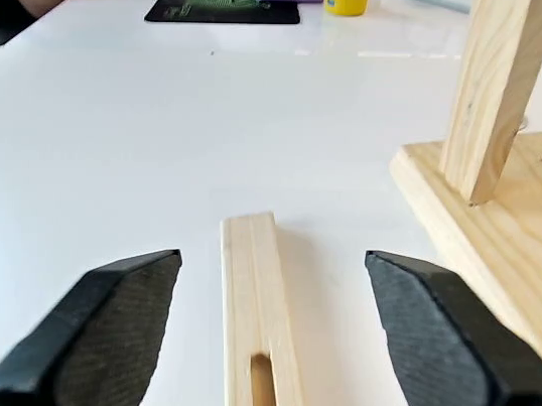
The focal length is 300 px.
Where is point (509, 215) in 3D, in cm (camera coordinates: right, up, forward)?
(15.4, -0.8, 19.9)

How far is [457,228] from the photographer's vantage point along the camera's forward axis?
7.53 inches

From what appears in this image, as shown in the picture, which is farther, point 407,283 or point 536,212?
point 536,212

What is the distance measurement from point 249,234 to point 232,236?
0.01 meters

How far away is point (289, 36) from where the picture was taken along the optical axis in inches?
18.41

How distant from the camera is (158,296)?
0.08 meters

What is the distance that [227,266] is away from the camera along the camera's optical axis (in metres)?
0.18

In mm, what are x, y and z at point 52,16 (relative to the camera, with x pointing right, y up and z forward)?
(-335, 284, 501)

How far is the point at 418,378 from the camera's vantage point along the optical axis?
64 mm

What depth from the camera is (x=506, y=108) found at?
0.17 metres

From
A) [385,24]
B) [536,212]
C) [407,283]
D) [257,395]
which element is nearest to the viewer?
[407,283]

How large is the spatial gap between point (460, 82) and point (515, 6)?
1.75 inches

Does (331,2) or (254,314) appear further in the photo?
(331,2)

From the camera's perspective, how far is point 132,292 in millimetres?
69

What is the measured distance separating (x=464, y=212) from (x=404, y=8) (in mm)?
511

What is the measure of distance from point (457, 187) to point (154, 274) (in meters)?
0.21

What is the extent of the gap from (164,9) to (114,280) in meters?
0.59

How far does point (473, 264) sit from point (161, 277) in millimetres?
178

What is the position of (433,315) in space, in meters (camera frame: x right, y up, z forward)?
(0.033, -0.023, 0.060)

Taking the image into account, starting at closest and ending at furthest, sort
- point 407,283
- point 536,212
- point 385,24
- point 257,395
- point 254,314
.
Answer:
1. point 407,283
2. point 257,395
3. point 254,314
4. point 536,212
5. point 385,24

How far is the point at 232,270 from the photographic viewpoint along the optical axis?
0.18m

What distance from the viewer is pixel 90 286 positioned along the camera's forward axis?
0.06 m

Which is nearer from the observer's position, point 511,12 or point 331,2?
point 511,12
